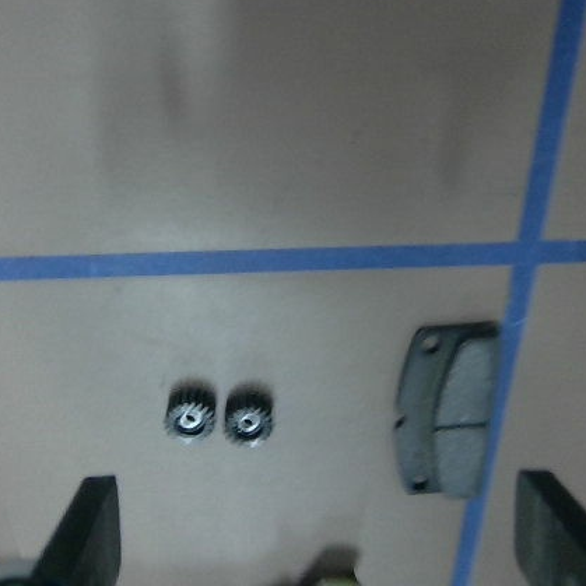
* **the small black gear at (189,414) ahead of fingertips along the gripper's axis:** 0.116 m
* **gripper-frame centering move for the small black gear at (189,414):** left 0.045 m / down 0.025 m
